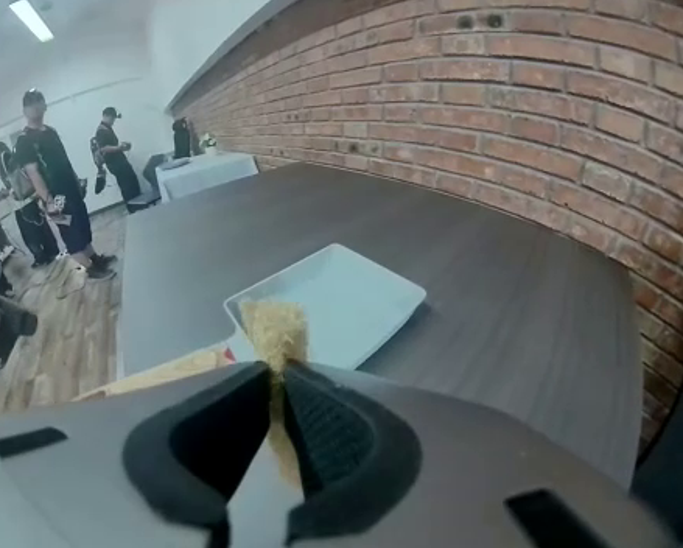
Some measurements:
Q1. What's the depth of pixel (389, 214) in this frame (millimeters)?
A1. 542 millimeters.

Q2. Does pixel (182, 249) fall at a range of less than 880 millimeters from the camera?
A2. Yes.

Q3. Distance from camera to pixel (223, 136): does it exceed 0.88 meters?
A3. Yes.

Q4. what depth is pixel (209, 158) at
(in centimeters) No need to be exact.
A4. 137 centimeters.

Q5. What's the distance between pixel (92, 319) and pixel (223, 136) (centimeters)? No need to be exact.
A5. 173 centimeters.

